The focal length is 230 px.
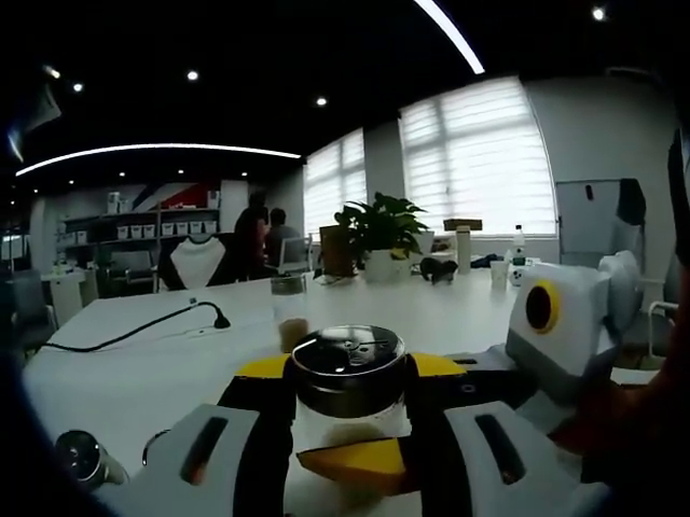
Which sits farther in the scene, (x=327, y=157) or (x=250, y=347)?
(x=327, y=157)

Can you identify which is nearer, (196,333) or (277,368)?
(277,368)

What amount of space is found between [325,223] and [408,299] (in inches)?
133.70

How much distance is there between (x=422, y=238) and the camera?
4.589ft

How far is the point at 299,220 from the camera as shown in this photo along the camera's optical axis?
4481 mm

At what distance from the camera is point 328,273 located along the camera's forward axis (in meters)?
1.098

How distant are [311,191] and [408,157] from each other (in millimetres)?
2151

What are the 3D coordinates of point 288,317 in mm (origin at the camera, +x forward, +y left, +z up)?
(321, 95, -91)

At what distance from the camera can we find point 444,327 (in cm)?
39.4

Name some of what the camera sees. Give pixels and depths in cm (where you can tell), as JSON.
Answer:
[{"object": "potted plant", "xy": [380, 232], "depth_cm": 90.1}, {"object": "clear seasoning bottle", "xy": [347, 401]}, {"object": "black cable", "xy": [140, 329]}, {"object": "white table", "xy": [161, 377]}]

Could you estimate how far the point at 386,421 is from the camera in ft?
0.283

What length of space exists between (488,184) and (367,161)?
172.6 cm

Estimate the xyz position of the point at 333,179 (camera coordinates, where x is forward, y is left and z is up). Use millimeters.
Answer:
(3657, 313, 1294)

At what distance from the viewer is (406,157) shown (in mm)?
2595

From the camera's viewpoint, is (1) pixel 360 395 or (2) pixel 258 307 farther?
(2) pixel 258 307

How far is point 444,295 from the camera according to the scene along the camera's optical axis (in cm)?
62.9

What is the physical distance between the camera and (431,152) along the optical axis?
234.1 centimetres

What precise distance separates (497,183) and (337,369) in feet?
7.957
